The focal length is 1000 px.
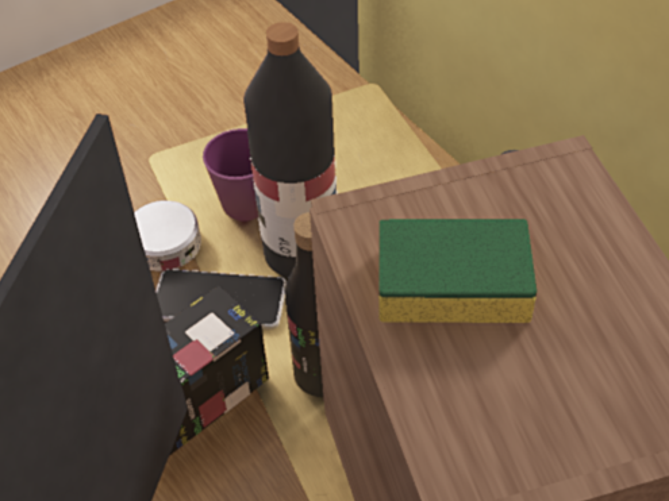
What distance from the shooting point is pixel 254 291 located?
3.647ft

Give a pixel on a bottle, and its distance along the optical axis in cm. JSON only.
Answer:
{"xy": [288, 142], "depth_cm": 96.9}

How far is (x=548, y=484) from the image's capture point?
627 millimetres

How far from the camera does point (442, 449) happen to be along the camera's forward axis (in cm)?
64.5

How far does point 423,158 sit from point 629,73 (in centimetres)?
27.7

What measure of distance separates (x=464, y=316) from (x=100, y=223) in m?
0.26

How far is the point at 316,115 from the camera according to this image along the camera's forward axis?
0.96 meters

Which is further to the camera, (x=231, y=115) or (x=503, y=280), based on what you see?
(x=231, y=115)

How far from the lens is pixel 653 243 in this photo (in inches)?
29.54

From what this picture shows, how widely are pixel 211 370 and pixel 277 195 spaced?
0.20 metres

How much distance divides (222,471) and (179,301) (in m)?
0.21

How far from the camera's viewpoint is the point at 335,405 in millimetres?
918

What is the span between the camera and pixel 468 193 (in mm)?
790

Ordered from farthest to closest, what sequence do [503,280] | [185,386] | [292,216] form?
[292,216], [185,386], [503,280]

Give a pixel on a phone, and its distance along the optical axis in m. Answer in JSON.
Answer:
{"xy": [241, 286], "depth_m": 1.116}

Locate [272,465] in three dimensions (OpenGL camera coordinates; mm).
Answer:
(-61, -210, -983)

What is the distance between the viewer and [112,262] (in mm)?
650

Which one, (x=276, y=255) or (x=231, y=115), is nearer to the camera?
(x=276, y=255)

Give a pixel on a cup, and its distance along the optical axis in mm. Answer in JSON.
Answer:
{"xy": [231, 162], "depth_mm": 1199}

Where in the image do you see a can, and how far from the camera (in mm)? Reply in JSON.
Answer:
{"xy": [169, 234], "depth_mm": 1135}

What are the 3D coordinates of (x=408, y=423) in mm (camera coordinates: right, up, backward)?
(48, -113, -658)
